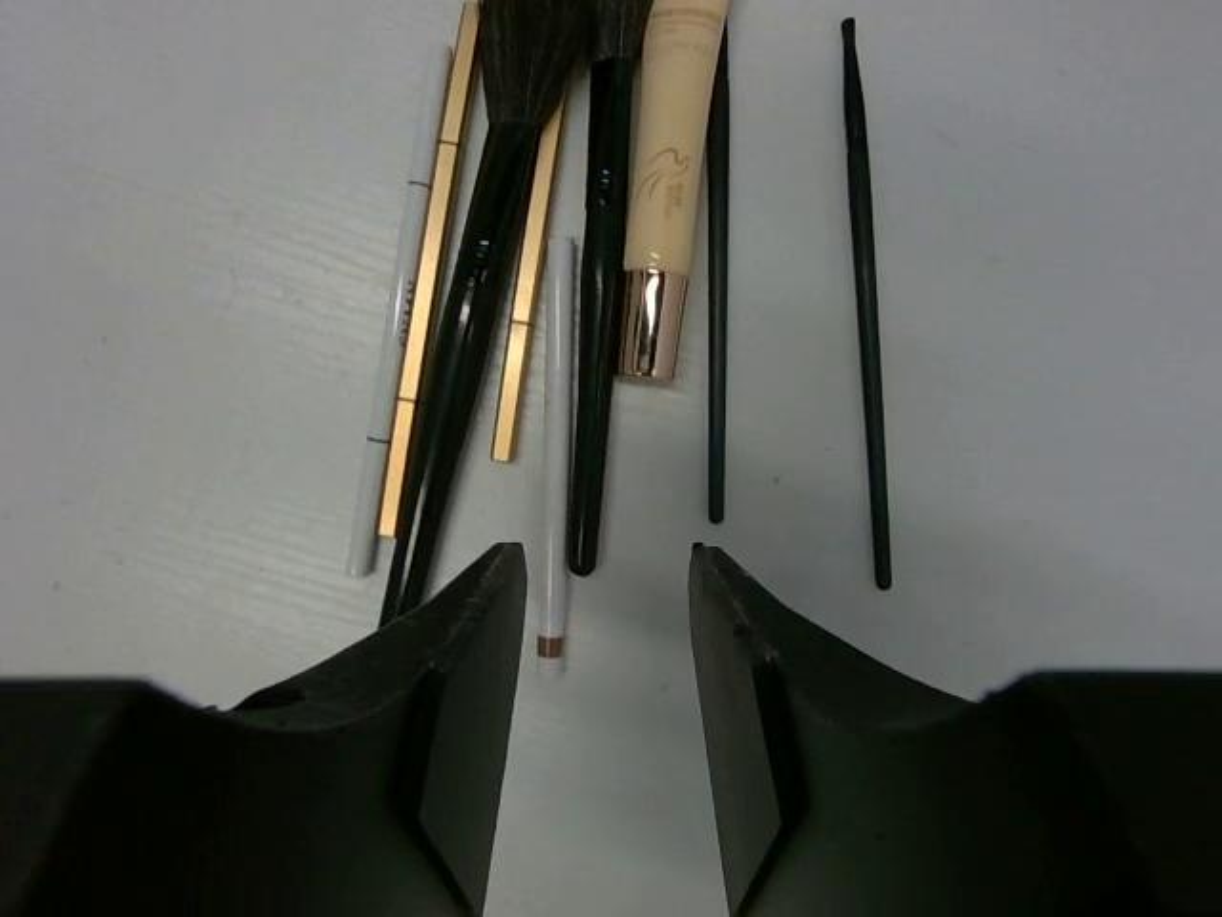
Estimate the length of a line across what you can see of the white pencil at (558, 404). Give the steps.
True size: about 12.0 cm
Opposite edges: (550, 661), (564, 237)
Apparent size = sqrt((564 - 550)^2 + (661 - 237)^2) = 424 px
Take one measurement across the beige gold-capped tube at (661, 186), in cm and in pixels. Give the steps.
True size: about 1.9 cm
Opposite edges: (630, 182), (700, 192)
Apparent size = sqrt((700 - 630)^2 + (192 - 182)^2) = 71 px
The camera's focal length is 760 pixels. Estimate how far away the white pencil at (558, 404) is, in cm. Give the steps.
Depth = focal length * true size / apparent size = 760 * 12.0 / 424 = 21.5 cm
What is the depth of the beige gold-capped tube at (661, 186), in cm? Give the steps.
Depth = focal length * true size / apparent size = 760 * 1.9 / 71 = 20.3 cm
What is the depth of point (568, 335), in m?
0.213
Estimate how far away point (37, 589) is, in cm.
21.8
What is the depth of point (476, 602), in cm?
10.9
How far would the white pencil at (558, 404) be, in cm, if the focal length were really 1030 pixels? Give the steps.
Depth = focal length * true size / apparent size = 1030 * 12.0 / 424 = 29.2 cm
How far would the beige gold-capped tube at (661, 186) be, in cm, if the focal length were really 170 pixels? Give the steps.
Depth = focal length * true size / apparent size = 170 * 1.9 / 71 = 4.5 cm
